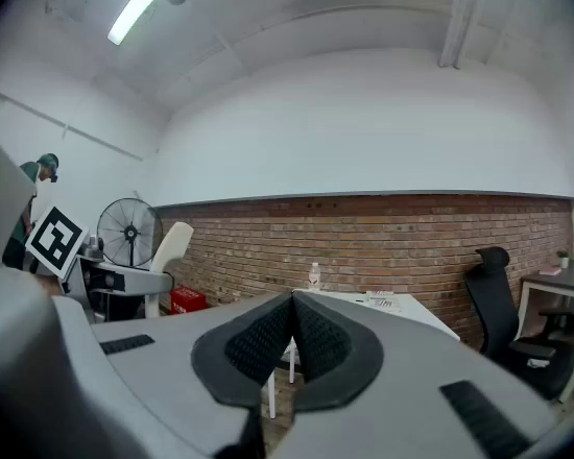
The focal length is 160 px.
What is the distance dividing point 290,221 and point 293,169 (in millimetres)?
399

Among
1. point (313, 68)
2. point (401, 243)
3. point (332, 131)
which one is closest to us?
point (401, 243)

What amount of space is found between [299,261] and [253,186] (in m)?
0.685

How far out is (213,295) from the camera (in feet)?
4.772

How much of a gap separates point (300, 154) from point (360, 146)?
1.441 ft

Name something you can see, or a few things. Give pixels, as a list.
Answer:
- fan [129,233]

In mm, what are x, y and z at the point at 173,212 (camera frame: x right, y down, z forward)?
(-1498, -202, 1836)

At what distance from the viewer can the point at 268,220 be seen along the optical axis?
1.298 m

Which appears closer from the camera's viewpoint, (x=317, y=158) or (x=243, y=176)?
(x=317, y=158)

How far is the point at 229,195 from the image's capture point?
1.296 meters

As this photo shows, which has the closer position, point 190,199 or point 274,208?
point 274,208

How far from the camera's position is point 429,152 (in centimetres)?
75.6

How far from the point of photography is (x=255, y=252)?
1317 millimetres

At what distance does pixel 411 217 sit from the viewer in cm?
90.7

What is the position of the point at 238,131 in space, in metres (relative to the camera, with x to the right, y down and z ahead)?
(-0.483, -0.943, 1.339)

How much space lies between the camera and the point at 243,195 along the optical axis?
123.7 centimetres

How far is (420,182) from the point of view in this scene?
0.783 m

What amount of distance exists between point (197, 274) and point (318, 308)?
1.818m
